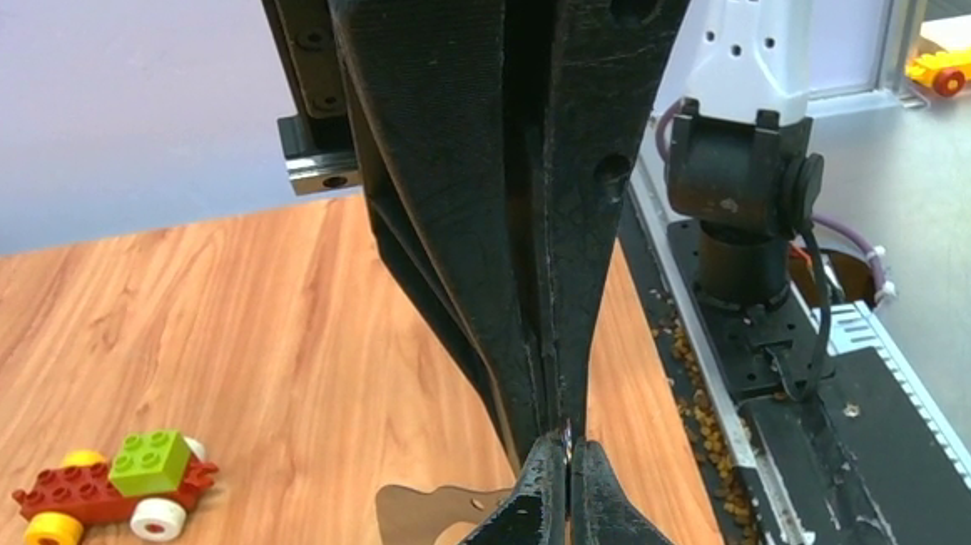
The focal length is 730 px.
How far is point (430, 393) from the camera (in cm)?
49.5
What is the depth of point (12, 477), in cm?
48.0
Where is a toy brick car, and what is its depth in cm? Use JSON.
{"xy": [144, 490], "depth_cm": 41.6}
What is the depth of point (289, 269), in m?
0.623
